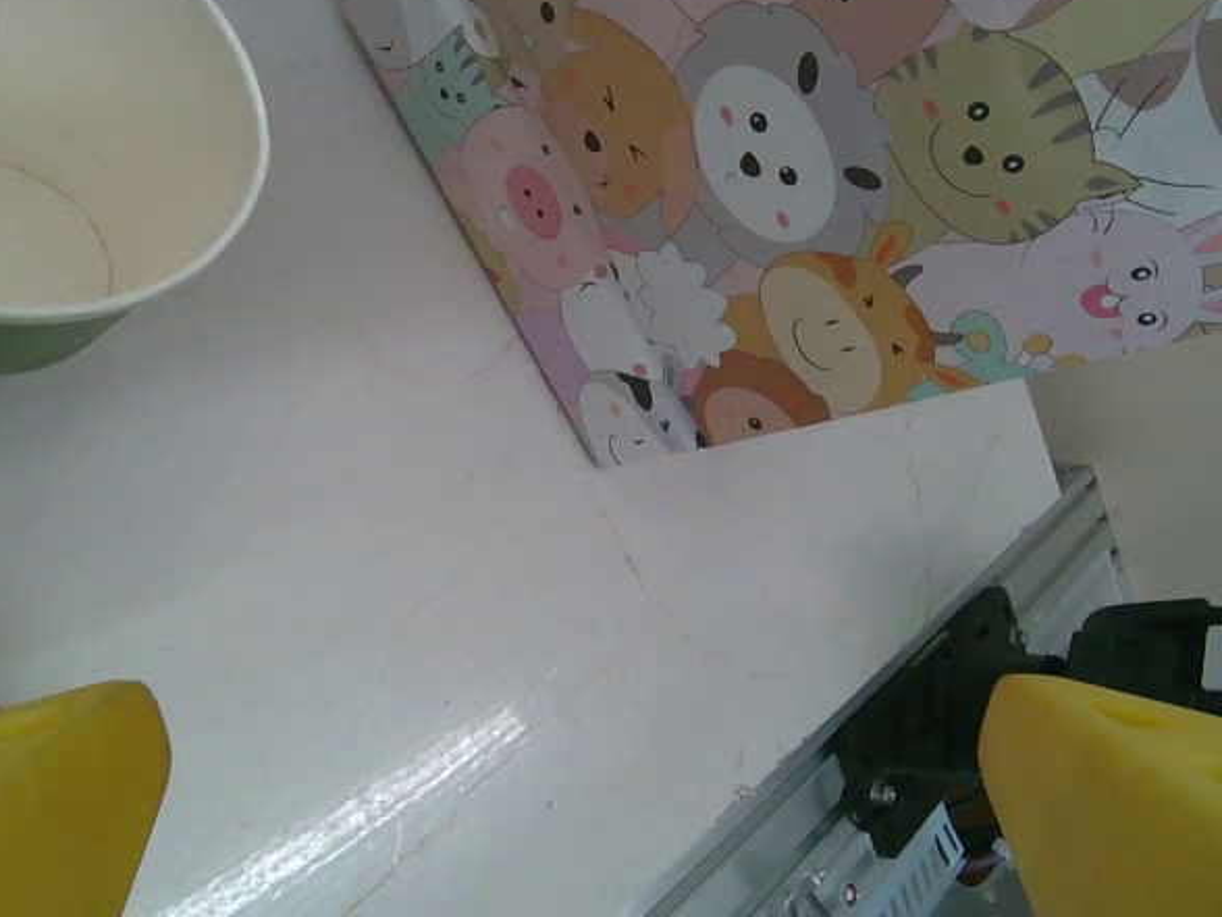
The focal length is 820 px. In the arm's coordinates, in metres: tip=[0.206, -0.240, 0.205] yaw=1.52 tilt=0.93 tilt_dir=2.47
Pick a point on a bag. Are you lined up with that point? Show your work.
Bag: pixel (805, 148)
Going straight down, the gripper lands at: (173, 673)
Error right in the picture ≈ 0.114 m
Error up in the picture ≈ 0.139 m
Picture right, in the arm's axes = (cos(yaw), sin(yaw)) = (cos(1.52), sin(1.52)) = (0.051, 0.999)
Picture up, in the arm's axes = (-sin(yaw), cos(yaw)) = (-0.999, 0.051)
Move = error right · picture right + error up · picture up = 0.114 · (0.051, 0.999) + 0.139 · (-0.999, 0.051) = (-0.133, 0.121) m
Goal = tip + move = (0.206, -0.240) + (-0.133, 0.121) = (0.073, -0.119) m
Distance to move = √((-0.133)² + 0.121²) = 0.180 m
Lined up (within 0.02 m)? 0.180 ≥ 0.02, so no
